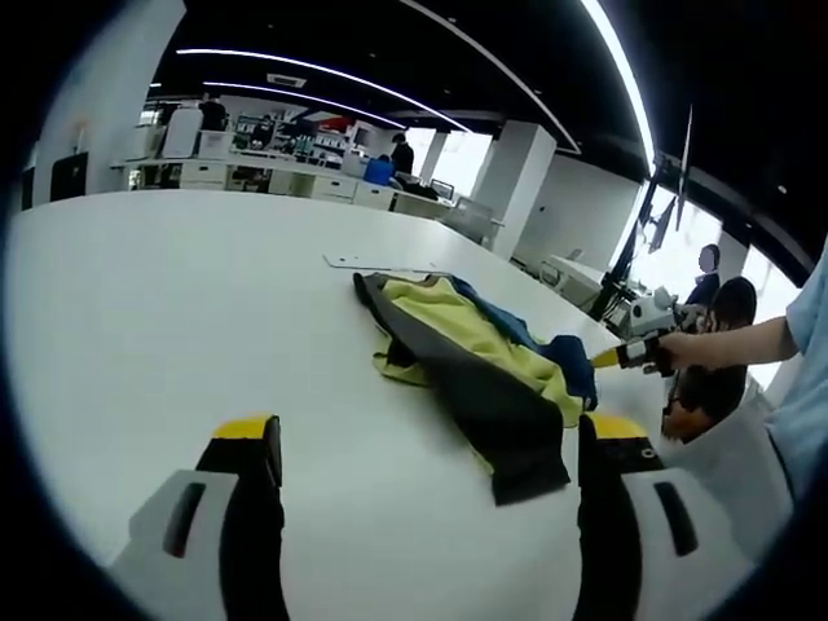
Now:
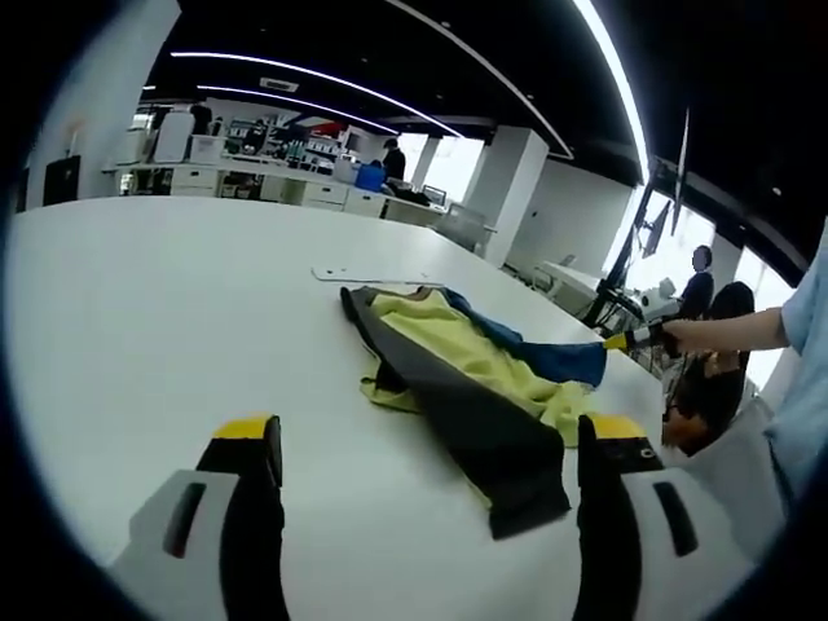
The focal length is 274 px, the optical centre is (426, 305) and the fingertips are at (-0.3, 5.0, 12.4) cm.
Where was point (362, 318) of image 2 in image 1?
[375, 301]
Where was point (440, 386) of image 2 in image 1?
[448, 361]
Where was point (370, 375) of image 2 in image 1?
[382, 351]
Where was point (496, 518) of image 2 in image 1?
[498, 485]
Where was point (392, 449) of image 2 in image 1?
[401, 420]
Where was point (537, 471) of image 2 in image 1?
[537, 447]
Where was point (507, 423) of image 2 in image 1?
[510, 397]
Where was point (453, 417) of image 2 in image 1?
[459, 389]
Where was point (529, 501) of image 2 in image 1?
[529, 471]
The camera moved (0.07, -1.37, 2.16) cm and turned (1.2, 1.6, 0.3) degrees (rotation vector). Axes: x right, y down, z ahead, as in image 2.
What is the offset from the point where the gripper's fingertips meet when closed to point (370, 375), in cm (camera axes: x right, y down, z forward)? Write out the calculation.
Match in image 1: (382, 351)
Lens distortion: too large to triangulate
Depth by eye: about 27.5 cm
Right of the camera: about -5.8 cm
Down from the camera: about 7.4 cm
From the fingertips = (right, down, depth) - fingertips = (-5.8, 7.4, 27.5) - (-0.3, 5.0, 12.4) = (-5.5, 2.4, 15.1) cm
Would the fingertips close on that exact spot? no
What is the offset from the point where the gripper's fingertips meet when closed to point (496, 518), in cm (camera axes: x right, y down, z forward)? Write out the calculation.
Match in image 1: (498, 485)
Lens distortion: too large to triangulate
Depth by eye: about 15.6 cm
Right of the camera: about 5.4 cm
Down from the camera: about 16.3 cm
From the fingertips = (right, down, depth) - fingertips = (5.4, 16.3, 15.6) - (-0.3, 5.0, 12.4) = (5.7, 11.3, 3.2) cm
Would the fingertips close on that exact spot? no
